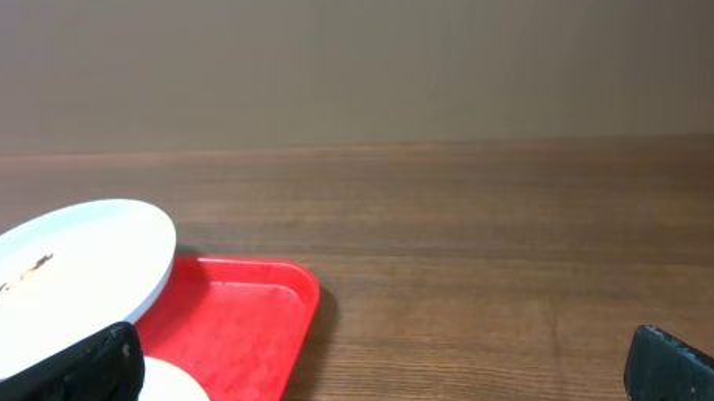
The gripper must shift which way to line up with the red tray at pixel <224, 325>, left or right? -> left
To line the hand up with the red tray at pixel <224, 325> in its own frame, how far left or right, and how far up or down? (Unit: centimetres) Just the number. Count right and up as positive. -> (-11.5, -18.2)
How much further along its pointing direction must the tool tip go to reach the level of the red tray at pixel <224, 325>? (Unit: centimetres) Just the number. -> 20.4
